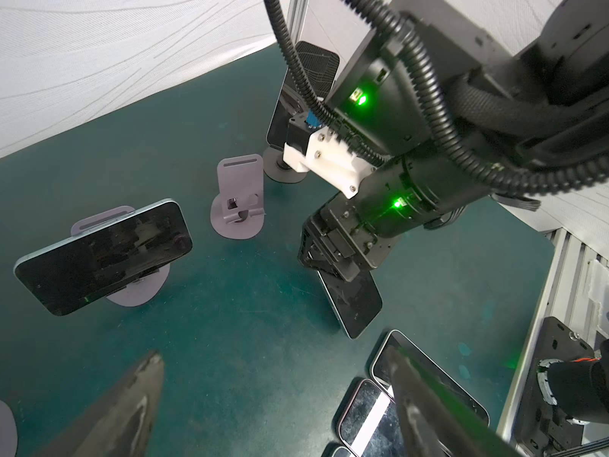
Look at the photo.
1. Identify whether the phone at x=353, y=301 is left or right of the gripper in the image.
right
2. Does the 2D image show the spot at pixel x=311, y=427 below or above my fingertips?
In the 2D image, the spot at pixel x=311, y=427 is below the fingertips.
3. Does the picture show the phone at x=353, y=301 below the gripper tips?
No.
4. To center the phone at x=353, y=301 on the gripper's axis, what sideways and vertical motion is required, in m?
You'd move 0.097m right and 0.135m down.
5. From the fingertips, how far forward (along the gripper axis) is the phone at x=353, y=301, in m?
It's 0.174m.
